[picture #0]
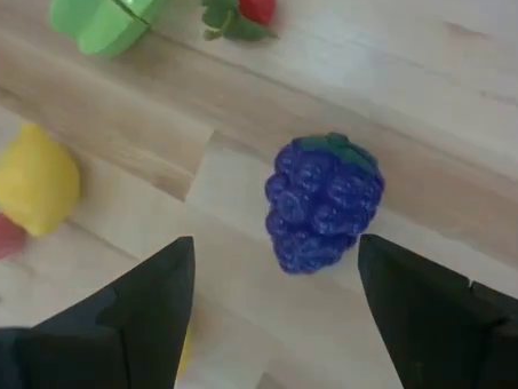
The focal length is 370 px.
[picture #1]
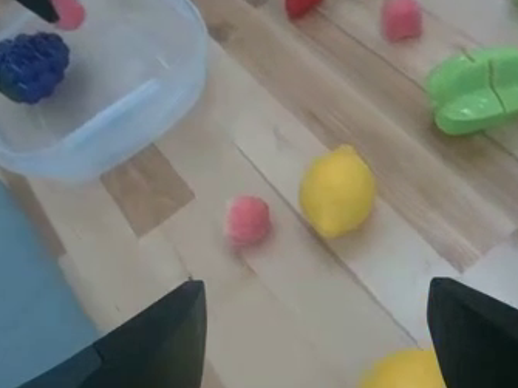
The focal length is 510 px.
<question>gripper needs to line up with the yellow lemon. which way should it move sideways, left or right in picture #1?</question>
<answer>Right</answer>
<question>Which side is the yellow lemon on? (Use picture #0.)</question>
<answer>Left</answer>
